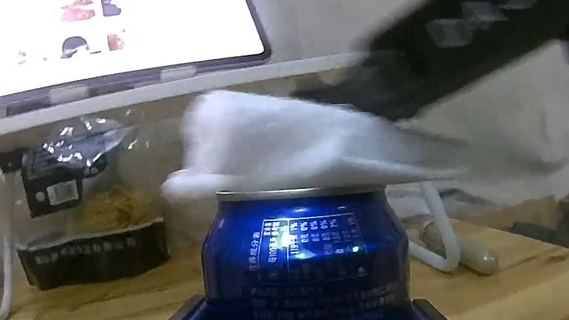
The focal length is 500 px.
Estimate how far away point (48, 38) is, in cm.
33.9
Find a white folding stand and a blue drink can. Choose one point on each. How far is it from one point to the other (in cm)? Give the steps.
White folding stand: at (110, 100), depth ≈ 32.8 cm
Blue drink can: at (305, 309), depth ≈ 11.4 cm
Offset across the image ≈ 16.5 cm
Depth offset = 32.8 − 11.4 = 21.4 cm
Total distance = √(offset across the image² + depth offset²) = √(16.5² + 21.4²) = 27.0 cm
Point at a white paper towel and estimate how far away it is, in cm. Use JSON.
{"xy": [289, 149], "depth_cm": 12.2}
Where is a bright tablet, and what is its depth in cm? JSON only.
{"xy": [110, 5], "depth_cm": 36.9}
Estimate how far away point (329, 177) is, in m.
0.122
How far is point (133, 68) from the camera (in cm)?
35.5
